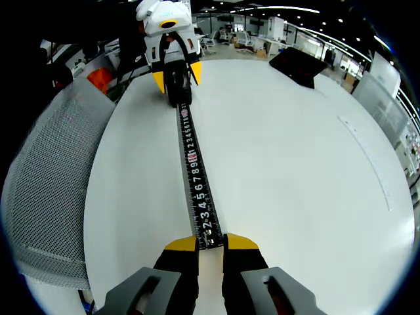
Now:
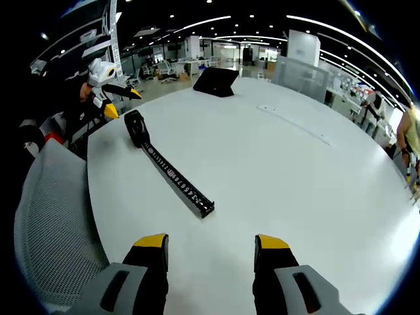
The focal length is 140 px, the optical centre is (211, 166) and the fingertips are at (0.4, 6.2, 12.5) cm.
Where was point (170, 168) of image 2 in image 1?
[195, 150]
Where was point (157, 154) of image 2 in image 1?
[190, 122]
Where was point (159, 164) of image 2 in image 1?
[184, 138]
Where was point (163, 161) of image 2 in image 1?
[191, 135]
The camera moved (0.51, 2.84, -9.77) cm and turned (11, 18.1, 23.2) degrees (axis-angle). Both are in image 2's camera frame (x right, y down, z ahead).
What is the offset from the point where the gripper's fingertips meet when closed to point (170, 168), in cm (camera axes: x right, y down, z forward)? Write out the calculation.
In image 1: (195, 150)
Lens distortion: small
Corrected for the turn = (195, 150) rotated by (-11, -18.1, -23.2) degrees = (148, 194)
Parallax in y = 194 - 168 = 26 px
Pixels from centre = 194 - 166 = 28 px
Depth = (focal length * move down - pixels from centre * move ahead) / parallax = (140 * 2.84 - 28 * (-9.77)) / 26 = (397.6 - (-273.56)) / 26 = 671.16 / 26 = 25.8 cm
Right of the camera ≈ -7.7 cm
Down from the camera ≈ 0.5 cm
Offset = (right, down, depth) - fingertips = (-7.7, 0.5, 25.8) - (0.4, 6.2, 12.5) = (-8.1, -5.7, 13.3) cm
Between the fingers? no
